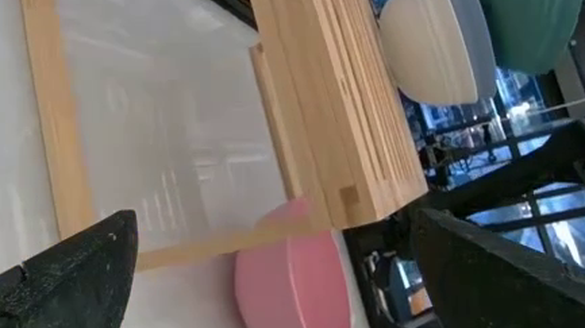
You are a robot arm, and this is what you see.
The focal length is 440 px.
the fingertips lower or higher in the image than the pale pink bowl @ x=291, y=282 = Higher.
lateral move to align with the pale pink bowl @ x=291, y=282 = Right by 31 millimeters.
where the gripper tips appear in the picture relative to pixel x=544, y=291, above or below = Above.
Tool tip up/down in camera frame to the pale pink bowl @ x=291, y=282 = Down.
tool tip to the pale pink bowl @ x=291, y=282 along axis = 183 millimeters.
